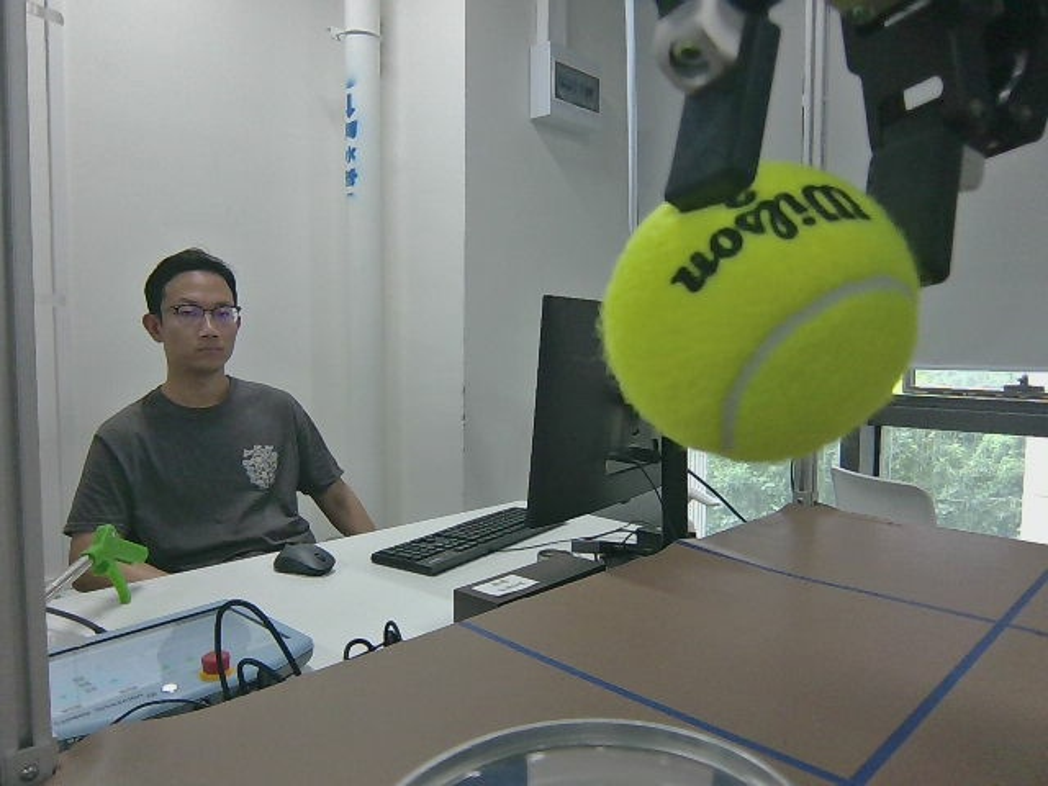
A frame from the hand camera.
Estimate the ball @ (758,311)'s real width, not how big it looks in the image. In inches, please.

about 2.6 inches

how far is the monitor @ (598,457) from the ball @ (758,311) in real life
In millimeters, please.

about 1004 millimeters

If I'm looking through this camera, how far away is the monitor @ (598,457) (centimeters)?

about 114.1 centimeters

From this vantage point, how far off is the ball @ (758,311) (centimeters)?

about 14.5 centimeters

